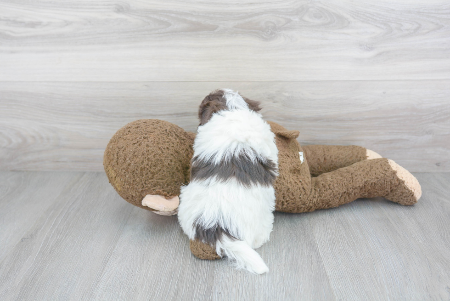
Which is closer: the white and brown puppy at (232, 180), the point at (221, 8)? The white and brown puppy at (232, 180)
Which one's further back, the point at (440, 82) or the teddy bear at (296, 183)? The point at (440, 82)
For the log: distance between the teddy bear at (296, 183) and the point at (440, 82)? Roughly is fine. 34cm
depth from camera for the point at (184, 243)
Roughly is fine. 62cm
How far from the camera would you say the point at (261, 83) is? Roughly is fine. 74cm
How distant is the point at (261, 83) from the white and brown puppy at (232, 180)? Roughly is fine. 25cm
